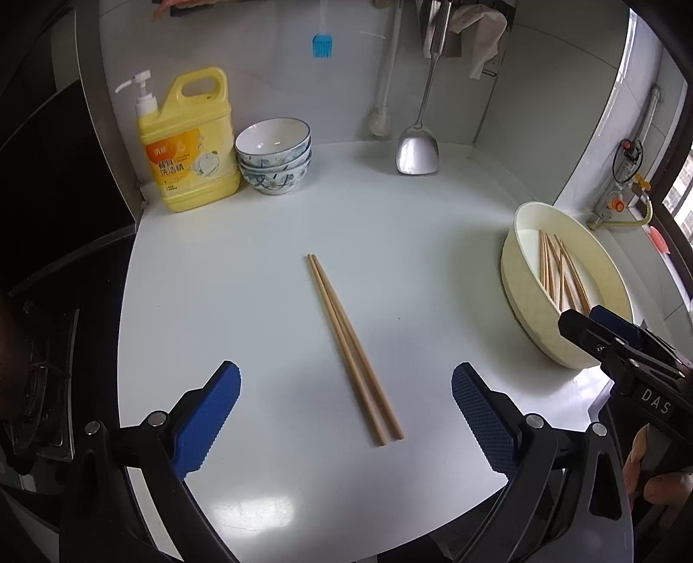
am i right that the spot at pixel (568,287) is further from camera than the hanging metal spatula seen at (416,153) no
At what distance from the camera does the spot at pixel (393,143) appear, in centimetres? ~48.8 cm
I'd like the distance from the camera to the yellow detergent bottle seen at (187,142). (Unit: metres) ~0.279 m
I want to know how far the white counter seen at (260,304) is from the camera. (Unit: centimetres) ~29.6 cm
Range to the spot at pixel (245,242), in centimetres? ~34.5 cm
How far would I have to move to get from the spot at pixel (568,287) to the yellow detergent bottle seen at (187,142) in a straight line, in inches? ~24.2 in
